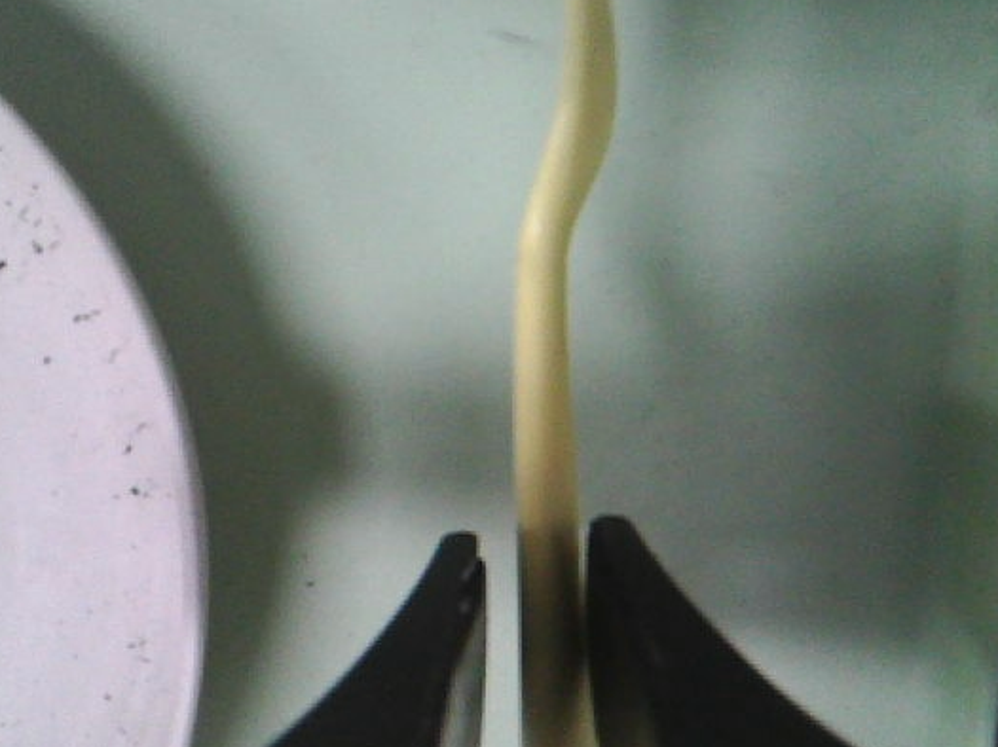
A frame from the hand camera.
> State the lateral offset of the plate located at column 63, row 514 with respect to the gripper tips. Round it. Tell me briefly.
Around 8 centimetres to the left.
